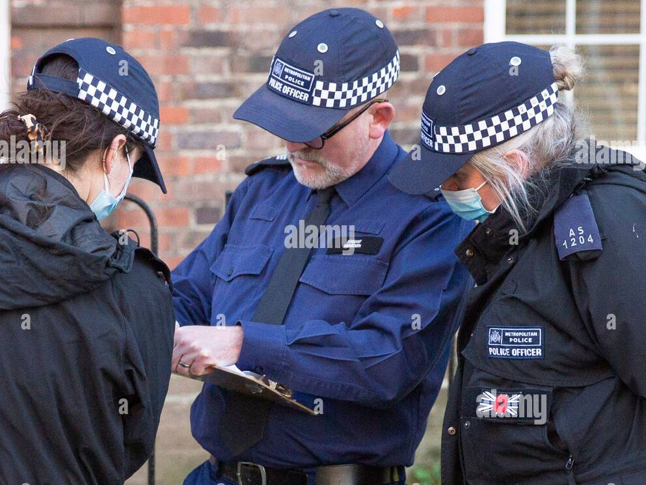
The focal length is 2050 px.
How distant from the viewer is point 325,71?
17.5 ft

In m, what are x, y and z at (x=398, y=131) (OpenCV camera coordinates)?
(0.35, -0.51, 9.39)

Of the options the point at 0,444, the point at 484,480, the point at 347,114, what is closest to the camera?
the point at 0,444

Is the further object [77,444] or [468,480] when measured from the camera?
[468,480]

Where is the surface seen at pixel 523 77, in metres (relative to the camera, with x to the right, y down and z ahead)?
(0.46, -0.38, 4.67)

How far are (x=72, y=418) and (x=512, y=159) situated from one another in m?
1.29

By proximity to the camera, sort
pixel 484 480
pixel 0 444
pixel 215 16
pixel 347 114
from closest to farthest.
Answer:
pixel 0 444 → pixel 484 480 → pixel 347 114 → pixel 215 16

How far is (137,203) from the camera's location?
290 inches

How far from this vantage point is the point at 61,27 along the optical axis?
921 cm

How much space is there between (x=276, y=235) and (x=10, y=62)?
3.84 meters

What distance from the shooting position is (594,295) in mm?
4191

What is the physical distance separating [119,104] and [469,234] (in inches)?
35.5

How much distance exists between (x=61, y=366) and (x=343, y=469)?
5.18 feet

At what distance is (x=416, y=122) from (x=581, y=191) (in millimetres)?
4988

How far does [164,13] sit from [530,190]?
458 centimetres

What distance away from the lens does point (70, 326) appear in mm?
3847

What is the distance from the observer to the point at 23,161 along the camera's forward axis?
407cm

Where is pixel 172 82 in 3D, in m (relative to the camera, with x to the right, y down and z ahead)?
(-0.67, -0.71, 9.06)

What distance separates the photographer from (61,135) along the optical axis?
4127mm

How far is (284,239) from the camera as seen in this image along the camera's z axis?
18.5ft

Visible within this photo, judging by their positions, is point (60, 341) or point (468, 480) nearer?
point (60, 341)

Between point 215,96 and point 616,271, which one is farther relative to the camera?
point 215,96

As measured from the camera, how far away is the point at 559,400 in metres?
4.34
